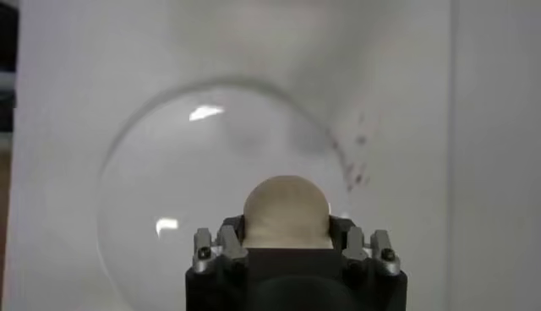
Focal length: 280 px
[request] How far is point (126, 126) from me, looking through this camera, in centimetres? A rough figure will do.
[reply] Point (126, 126) sits about 33 centimetres away.
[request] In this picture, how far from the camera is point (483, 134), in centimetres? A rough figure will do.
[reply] 40 centimetres, roughly.
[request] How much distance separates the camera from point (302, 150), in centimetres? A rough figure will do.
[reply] Point (302, 150) sits about 36 centimetres away.
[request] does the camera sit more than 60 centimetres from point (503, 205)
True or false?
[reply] false
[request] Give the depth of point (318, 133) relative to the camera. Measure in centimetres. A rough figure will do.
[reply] Point (318, 133) sits about 35 centimetres away.
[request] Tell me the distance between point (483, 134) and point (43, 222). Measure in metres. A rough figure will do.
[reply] 0.60 metres or so.
